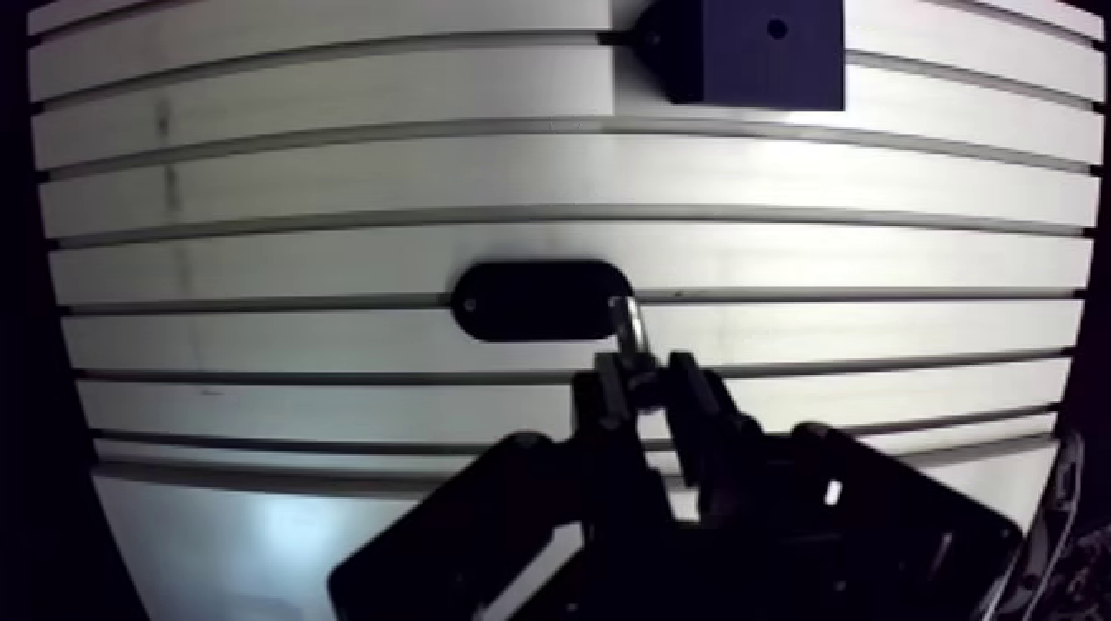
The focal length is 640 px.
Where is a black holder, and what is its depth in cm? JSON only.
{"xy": [529, 301], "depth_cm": 35.8}
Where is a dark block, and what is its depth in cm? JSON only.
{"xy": [729, 68], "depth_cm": 26.4}
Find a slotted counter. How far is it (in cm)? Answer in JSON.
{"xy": [331, 184], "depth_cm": 35.0}
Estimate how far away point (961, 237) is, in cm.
35.6
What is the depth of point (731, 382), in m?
0.388
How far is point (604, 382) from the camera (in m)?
0.159
